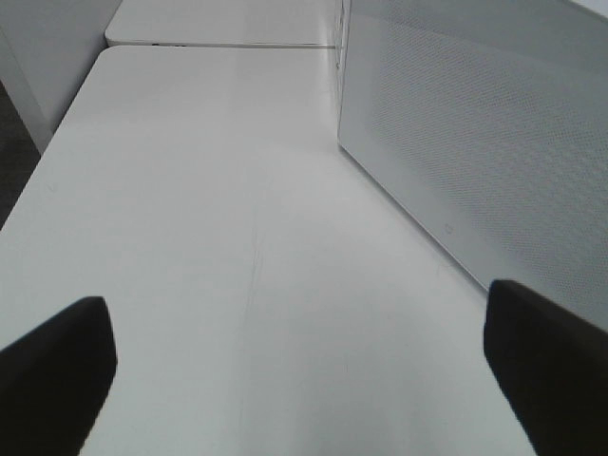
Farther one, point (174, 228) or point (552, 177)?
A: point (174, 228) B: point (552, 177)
A
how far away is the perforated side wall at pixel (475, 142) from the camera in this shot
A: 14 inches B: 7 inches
A
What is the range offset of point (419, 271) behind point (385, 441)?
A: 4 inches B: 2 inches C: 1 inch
A
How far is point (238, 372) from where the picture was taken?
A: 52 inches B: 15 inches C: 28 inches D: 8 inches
B
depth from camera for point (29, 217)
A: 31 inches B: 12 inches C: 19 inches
C
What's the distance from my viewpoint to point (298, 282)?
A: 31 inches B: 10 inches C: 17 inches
C
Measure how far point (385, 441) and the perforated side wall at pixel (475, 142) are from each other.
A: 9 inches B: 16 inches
A
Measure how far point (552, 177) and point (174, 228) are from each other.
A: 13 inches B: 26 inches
A
